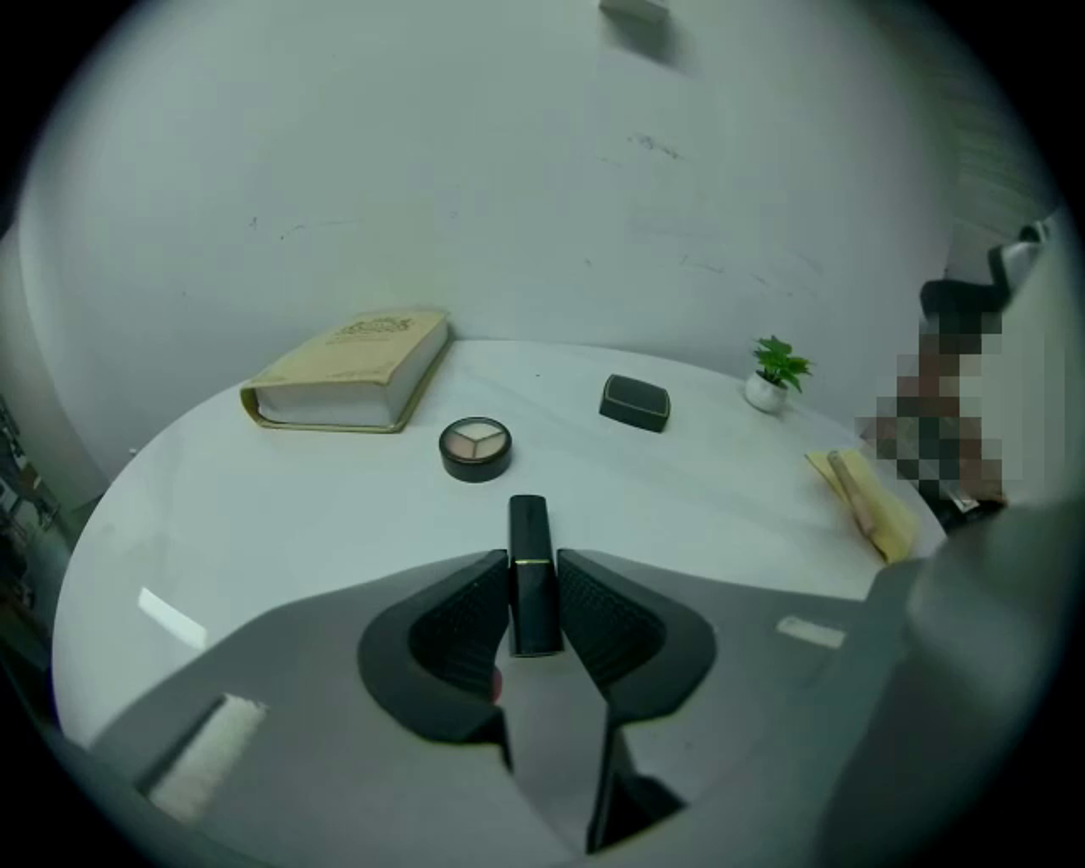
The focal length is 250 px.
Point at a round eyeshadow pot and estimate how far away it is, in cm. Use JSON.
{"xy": [477, 445], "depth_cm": 16.8}
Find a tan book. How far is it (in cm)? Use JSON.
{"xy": [363, 375], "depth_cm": 16.8}
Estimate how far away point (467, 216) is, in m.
0.27
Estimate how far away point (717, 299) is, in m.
0.36
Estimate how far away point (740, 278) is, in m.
0.34
